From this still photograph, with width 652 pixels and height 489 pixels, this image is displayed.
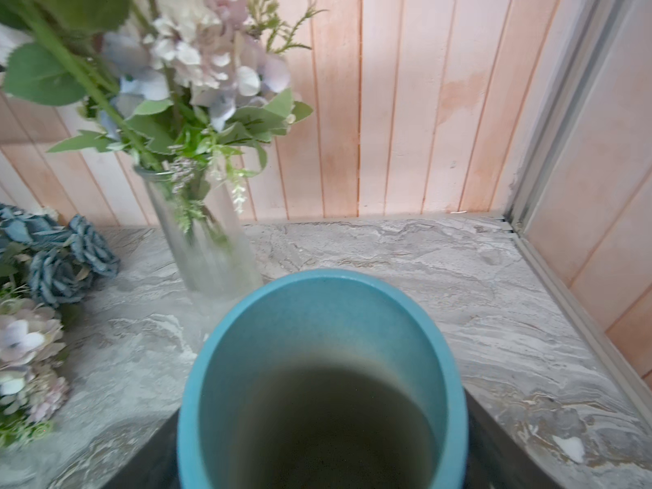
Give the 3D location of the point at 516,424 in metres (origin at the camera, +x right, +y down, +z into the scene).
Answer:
(0.171, 0.151, 0.247)

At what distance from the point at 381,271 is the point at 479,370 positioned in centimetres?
16.0

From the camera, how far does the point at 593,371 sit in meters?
0.276

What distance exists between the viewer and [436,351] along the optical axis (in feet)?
0.243

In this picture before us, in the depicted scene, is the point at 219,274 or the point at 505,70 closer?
the point at 219,274

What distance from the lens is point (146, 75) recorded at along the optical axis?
16.3 centimetres

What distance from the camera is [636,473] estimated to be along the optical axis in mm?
220

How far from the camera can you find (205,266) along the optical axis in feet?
0.913

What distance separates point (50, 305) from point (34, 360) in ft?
0.296

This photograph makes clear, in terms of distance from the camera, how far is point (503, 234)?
434 millimetres

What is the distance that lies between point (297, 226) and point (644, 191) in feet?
1.463

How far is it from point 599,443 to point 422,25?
458 mm

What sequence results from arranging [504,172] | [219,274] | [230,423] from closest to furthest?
[230,423], [219,274], [504,172]

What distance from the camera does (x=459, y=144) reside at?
44.3cm

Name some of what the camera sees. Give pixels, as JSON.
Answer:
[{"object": "teal vase", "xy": [320, 322]}]

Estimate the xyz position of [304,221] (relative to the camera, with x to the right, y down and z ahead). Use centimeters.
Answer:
(-4.0, -3.9, 49.6)

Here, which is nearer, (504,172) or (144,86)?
(144,86)

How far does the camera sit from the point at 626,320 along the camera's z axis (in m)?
0.332
